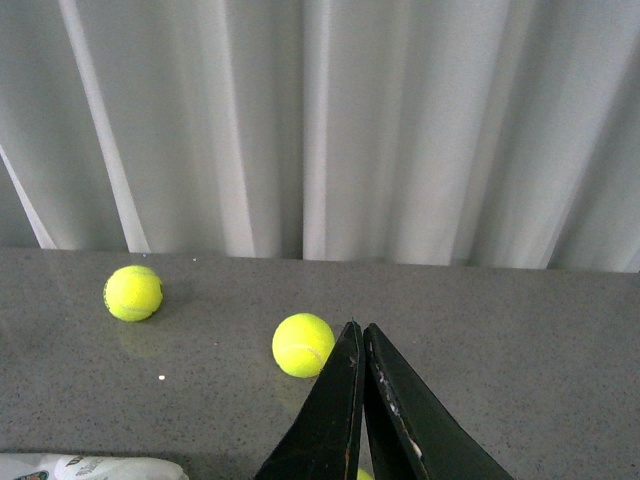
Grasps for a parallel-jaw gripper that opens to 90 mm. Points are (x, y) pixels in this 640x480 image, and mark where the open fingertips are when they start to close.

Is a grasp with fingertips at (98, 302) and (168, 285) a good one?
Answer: Yes

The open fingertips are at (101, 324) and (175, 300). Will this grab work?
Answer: No

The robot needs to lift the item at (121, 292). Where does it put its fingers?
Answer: [[97, 305], [168, 284]]

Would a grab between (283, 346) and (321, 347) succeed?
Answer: No

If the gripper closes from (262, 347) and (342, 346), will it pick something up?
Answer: Yes

